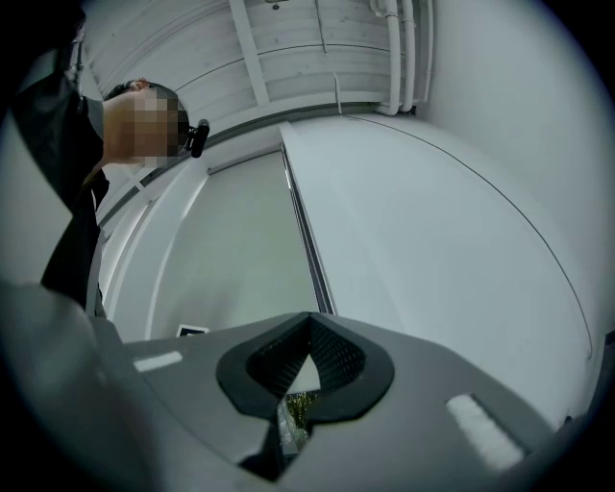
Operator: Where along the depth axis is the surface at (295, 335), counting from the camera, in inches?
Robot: 3.5 in
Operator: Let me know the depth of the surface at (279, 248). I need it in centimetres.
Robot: 54.4 cm
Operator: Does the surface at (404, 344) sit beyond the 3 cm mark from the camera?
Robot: Yep
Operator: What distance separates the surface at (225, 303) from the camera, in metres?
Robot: 0.436 m
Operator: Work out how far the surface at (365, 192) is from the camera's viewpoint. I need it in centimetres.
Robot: 38.2 cm
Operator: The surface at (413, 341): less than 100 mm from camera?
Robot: Yep
